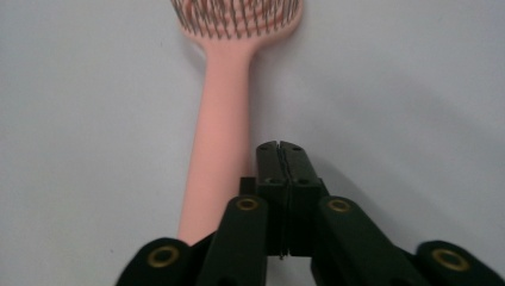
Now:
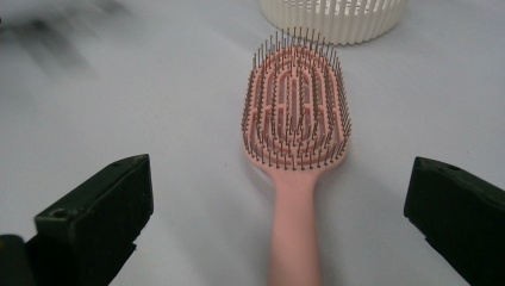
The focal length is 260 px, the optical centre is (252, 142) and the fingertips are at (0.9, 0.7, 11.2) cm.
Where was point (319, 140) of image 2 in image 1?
[267, 3]
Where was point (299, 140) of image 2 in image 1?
[241, 6]
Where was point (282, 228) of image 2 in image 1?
[209, 98]
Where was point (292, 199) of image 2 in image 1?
[223, 69]
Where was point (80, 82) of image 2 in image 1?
out of view
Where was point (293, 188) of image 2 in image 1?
[226, 58]
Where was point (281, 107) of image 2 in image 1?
out of view
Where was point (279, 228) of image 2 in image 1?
[205, 99]
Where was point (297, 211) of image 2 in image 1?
[227, 81]
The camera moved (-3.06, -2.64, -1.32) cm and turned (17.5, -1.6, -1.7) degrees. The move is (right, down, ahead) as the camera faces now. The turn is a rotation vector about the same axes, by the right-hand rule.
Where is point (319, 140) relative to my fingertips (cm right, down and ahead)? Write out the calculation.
In image 1: (267, 3)
Lens distortion: small
Corrected for the turn = (267, 3) rotated by (-17.5, 1.6, 1.7) degrees = (275, 94)
Disparity in y = 94 − 140 = -46 px
Pixels from centre = 94 − 142 = -48 px
Depth = (focal length × move down − pixels from centre × move ahead) ÷ disparity = (260 × (-2.64) − (-48) × (-1.32)) ÷ (-46) = (-686.4 − 63.36) ÷ (-46) = -749.76 ÷ (-46) = 16.3 cm
Right of the camera = (x − centre x) × depth ÷ focal length = (319 − 252) × 16.3 ÷ 260 = 4.2 cm
Down from the camera = (y − centre y) × depth ÷ focal length = (140 − 142) × 16.3 ÷ 260 = -0.1 cm
Offset = (right, down, depth) − fingertips = (4.2, -0.1, 16.3) − (0.9, 0.7, 11.2) = (3.3, -0.8, 5.1) cm
Between the fingers? no
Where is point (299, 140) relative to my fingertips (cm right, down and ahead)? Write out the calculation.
In image 1: (241, 6)
Lens distortion: small
Corrected for the turn = (241, 6) rotated by (-17.5, 1.6, 1.7) degrees = (252, 96)
Disparity in x = 252 − 299 = -47 px
Pixels from centre = 252 − 252 = 0 px
Depth = (focal length × move right − pixels from centre × move ahead) ÷ disparity = (260 × (-3.06) − 0 × (-1.32)) ÷ (-47) = (-795.6 − 0) ÷ (-47) = -795.6 ÷ (-47) = 16.9 cm
Right of the camera = (x − centre x) × depth ÷ focal length = (299 − 252) × 16.9 ÷ 260 = 3.1 cm
Down from the camera = (y − centre y) × depth ÷ focal length = (140 − 142) × 16.9 ÷ 260 = -0.1 cm
Offset = (right, down, depth) − fingertips = (3.1, -0.1, 16.9) − (0.9, 0.7, 11.2) = (2.2, -0.8, 5.7) cm
Between the fingers? no
